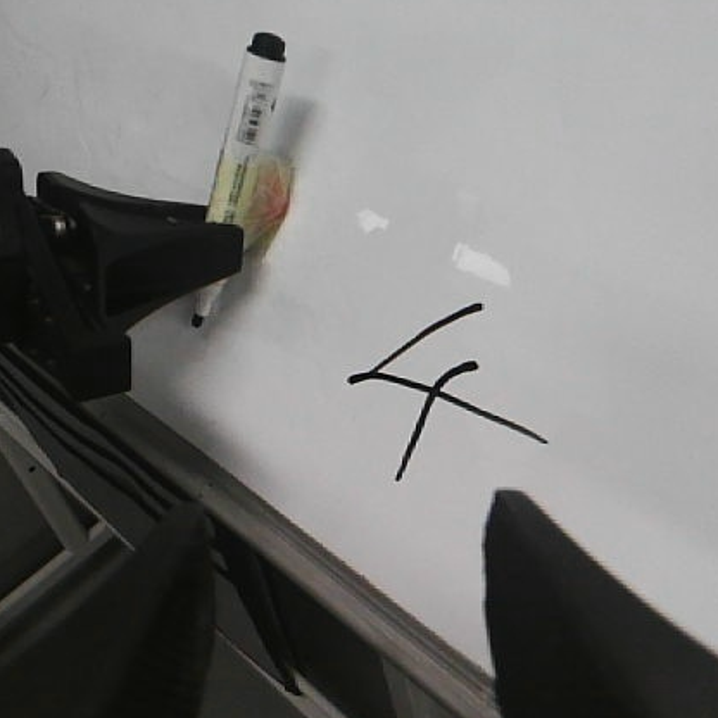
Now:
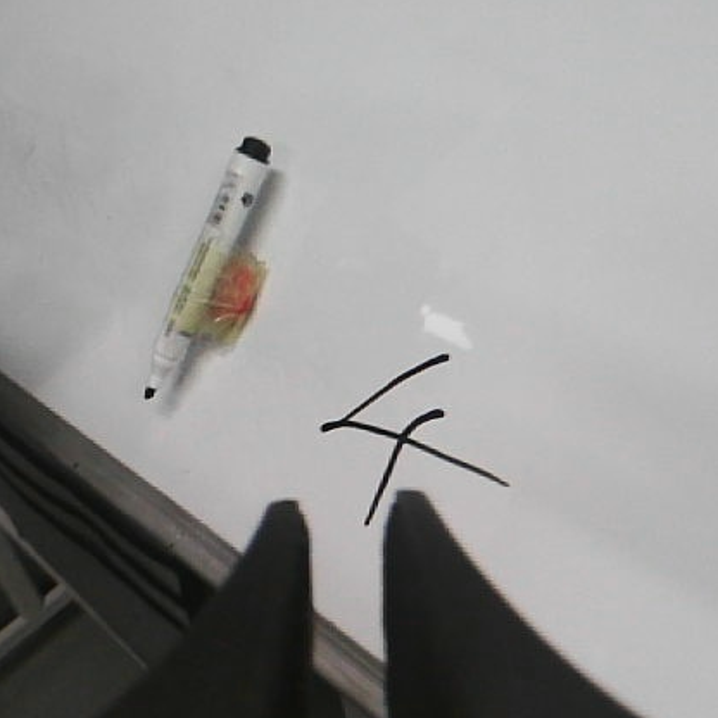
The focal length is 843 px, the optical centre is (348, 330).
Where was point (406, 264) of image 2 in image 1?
[437, 206]
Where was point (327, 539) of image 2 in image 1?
[359, 496]
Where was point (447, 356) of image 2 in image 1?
[481, 305]
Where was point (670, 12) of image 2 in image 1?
out of view
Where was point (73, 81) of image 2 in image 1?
[84, 13]
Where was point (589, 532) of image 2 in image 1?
[634, 492]
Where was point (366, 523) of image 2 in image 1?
[397, 479]
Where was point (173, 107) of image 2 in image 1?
[188, 39]
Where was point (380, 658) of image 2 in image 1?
[413, 615]
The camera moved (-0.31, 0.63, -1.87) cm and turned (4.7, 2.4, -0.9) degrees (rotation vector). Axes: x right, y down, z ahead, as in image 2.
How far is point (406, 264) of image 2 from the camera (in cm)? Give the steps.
In image 1: (437, 206)
Lens distortion: small
With the camera's turn undone = (437, 206) rotated by (-4.7, -2.4, 0.9) degrees = (402, 277)
Parallax in y = 277 - 264 = 13 px
Pixels from centre = 277 - 330 = -53 px
Depth = (focal length * move down - pixels from centre * move ahead) / parallax = (843 * 0.63 - (-53) * (-1.87)) / 13 = (531.09 - 99.11) / 13 = 431.98 / 13 = 33.2 cm
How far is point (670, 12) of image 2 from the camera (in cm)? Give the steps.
In image 1: out of view, so can't triangulate
Depth by eye: about 28.4 cm
